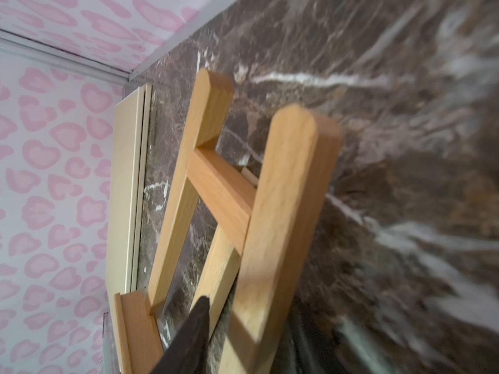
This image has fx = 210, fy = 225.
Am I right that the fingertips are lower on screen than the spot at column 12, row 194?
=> Yes.
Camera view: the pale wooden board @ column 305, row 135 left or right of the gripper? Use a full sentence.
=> In this image, the pale wooden board @ column 305, row 135 sits on the gripper's right.
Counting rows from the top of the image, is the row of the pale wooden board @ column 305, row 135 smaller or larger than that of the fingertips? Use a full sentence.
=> The row number is smaller for the pale wooden board @ column 305, row 135.
